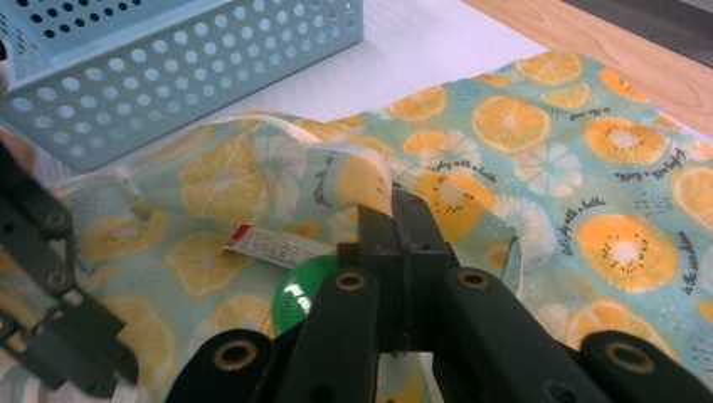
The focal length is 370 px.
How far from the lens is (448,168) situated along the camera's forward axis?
0.24 m

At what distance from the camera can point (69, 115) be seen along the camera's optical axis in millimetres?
241

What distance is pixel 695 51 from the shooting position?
1178 millimetres

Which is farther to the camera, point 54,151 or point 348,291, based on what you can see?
point 54,151

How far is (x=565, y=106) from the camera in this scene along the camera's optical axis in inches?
10.25

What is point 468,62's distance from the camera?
1.013 ft

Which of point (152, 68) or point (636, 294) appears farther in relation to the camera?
point (152, 68)

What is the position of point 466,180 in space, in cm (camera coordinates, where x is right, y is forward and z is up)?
(7.1, 23.5, 1.3)

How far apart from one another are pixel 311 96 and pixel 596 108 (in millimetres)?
213

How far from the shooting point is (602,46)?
331 mm

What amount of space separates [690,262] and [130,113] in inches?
14.28

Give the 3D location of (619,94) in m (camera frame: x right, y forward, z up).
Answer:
(0.190, 0.261, 0.076)

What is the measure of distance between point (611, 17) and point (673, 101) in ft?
4.50

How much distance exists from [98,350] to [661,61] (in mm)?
436

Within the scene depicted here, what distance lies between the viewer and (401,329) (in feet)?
0.26

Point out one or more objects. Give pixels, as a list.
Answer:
- bag (337, 180)
- green cap (300, 303)

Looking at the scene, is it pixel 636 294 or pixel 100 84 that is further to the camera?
pixel 100 84

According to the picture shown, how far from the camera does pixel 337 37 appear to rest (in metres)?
0.32
